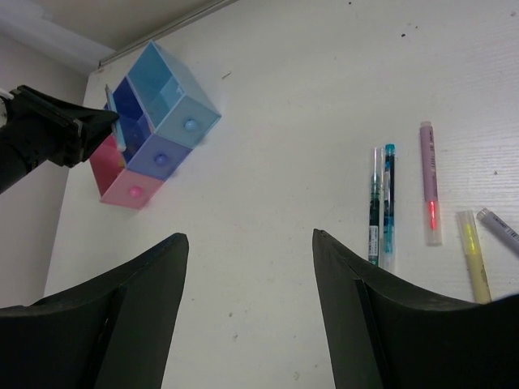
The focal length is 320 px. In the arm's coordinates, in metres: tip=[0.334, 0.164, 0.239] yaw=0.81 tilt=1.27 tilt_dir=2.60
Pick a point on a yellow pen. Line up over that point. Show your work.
Yellow pen: at (465, 218)
Going straight down, the gripper lands at: (379, 273)
Offset right in the picture: about 0.083 m
Offset up in the picture: about 0.040 m
Picture right, in the arm's axes = (cos(yaw), sin(yaw)) = (cos(0.81), sin(0.81)) = (0.689, 0.724)
Picture up, in the arm's axes = (-sin(yaw), cos(yaw)) = (-0.724, 0.689)
Move = offset right * picture right + offset up * picture up = 0.083 * (0.689, 0.724) + 0.040 * (-0.724, 0.689) = (0.028, 0.088) m
Target = tip + move = (0.334, 0.164) + (0.028, 0.088) = (0.362, 0.252) m
Length of the move = sqrt(0.028^2 + 0.088^2) = 0.092 m
Already lined up (within 0.02 m)? 0.092 >= 0.02, so no
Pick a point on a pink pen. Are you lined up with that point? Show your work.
Pink pen: at (433, 227)
Going straight down, the gripper lands at: (379, 273)
Offset right in the picture: about 0.056 m
Offset up in the picture: about 0.037 m
Picture right, in the arm's axes = (cos(yaw), sin(yaw)) = (cos(0.81), sin(0.81)) = (0.689, 0.724)
Picture up, in the arm's axes = (-sin(yaw), cos(yaw)) = (-0.724, 0.689)
Move = offset right * picture right + offset up * picture up = 0.056 * (0.689, 0.724) + 0.037 * (-0.724, 0.689) = (0.012, 0.066) m
Target = tip + move = (0.334, 0.164) + (0.012, 0.066) = (0.346, 0.230) m
Length of the move = sqrt(0.012^2 + 0.066^2) = 0.067 m
Lined up (within 0.02 m)? 0.067 >= 0.02, so no
